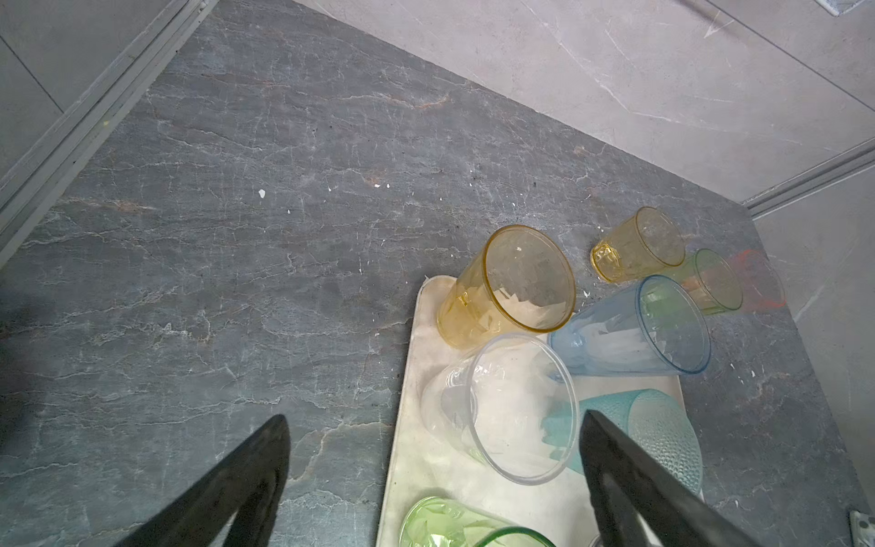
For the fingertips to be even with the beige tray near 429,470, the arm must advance 11 centimeters.
